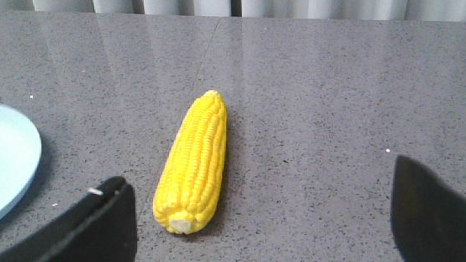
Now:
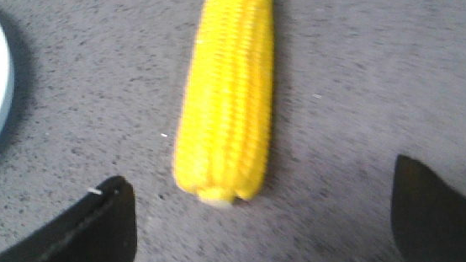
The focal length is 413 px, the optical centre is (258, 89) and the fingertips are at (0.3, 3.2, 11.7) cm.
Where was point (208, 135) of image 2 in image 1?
[179, 176]
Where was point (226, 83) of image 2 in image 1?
[194, 150]
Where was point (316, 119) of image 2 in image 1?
[254, 190]
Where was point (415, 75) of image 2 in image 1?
[320, 165]
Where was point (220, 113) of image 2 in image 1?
[189, 165]
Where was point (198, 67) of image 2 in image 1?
[177, 145]
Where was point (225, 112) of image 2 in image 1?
[192, 165]
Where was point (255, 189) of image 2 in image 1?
[208, 214]
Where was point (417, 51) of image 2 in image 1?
[322, 153]
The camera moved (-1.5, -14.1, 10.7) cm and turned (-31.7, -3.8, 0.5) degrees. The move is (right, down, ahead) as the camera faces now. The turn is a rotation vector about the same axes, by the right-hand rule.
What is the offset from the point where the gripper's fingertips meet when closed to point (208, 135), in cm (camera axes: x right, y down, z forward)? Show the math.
Match in image 1: (179, 176)
Lens distortion: small
With the camera's turn undone = (179, 176) rotated by (31.7, 3.8, -0.5) degrees = (205, -59)
Shift in y = -59 − 135 = -194 px
Pixels from centre = -59 − 89 = -148 px
Depth = (focal length × move down − pixels from centre × move ahead) / shift = (413 × (-14.1) − (-148) × 10.7) / (-194) = (-5823.3 − (-1583.6)) / (-194) = -4239.7 / (-194) = 21.9 cm
Right of the camera = (x − centre x) × depth / focal length = (208 − 258) × 21.9 / 413 = -2.7 cm
Down from the camera = (y − centre y) × depth / focal length = (135 − 89) × 21.9 / 413 = 2.4 cm
Offset = (right, down, depth) − fingertips = (-2.7, 2.4, 21.9) − (0.3, 3.2, 11.7) = (-3.0, -0.8, 10.2) cm
If I closed now, would that point be between the fingertips? no
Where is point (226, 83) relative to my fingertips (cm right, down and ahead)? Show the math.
Match in image 1: (194, 150)
Lens distortion: small
With the camera's turn undone = (194, 150) rotated by (31.7, 3.8, -0.5) degrees = (218, -88)
Shift in y = -88 − 83 = -171 px
Pixels from centre = -88 − 89 = -177 px
Depth = (focal length × move down − pixels from centre × move ahead) / shift = (413 × (-14.1) − (-177) × 10.7) / (-171) = (-5823.3 − (-1893.9)) / (-171) = -3929.4 / (-171) = 23.0 cm
Right of the camera = (x − centre x) × depth / focal length = (226 − 258) × 23.0 / 413 = -1.8 cm
Down from the camera = (y − centre y) × depth / focal length = (83 − 89) × 23.0 / 413 = -0.3 cm
Offset = (right, down, depth) − fingertips = (-1.8, -0.3, 23.0) − (0.3, 3.2, 11.7) = (-2.1, -3.5, 11.3) cm
If I closed now, would that point be between the fingertips? no
